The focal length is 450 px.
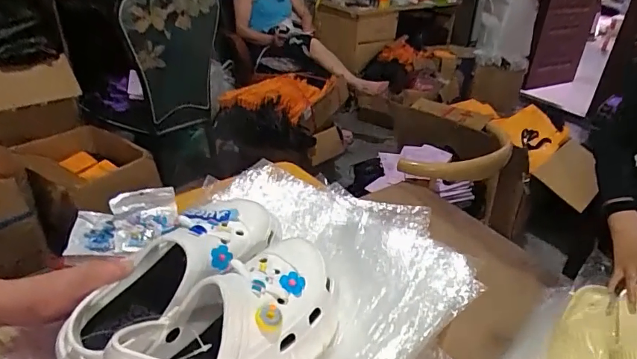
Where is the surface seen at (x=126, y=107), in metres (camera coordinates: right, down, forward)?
(-0.930, -0.345, 2.298)

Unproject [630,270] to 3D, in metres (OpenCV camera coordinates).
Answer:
(0.584, 0.170, 0.794)

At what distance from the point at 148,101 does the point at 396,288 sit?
6.557 feet

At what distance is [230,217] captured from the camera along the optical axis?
515mm

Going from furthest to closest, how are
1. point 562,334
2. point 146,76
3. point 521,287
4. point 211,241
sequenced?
point 146,76, point 521,287, point 562,334, point 211,241

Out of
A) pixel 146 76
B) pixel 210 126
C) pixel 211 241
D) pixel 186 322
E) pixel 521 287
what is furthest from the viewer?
pixel 210 126

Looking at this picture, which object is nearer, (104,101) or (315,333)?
(315,333)

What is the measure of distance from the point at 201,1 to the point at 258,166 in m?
1.516

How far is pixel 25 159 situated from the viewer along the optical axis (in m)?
2.017

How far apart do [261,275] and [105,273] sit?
0.486 feet

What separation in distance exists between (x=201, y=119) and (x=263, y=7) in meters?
0.835

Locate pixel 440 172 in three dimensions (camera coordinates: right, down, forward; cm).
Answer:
(36.9, -2.1, 133.3)

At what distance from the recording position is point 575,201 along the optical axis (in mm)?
1927

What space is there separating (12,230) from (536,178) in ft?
7.411

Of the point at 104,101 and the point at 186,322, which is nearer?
the point at 186,322

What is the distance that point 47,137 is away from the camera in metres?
2.252

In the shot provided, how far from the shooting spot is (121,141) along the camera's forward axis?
2270 millimetres

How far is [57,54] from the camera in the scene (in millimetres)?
2319

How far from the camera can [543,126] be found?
235.5 cm

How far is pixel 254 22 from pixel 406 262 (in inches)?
96.88

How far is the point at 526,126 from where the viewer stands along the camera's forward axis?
90.75 inches

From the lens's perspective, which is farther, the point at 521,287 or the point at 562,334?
the point at 521,287

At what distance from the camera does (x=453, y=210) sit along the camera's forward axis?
1.225 m
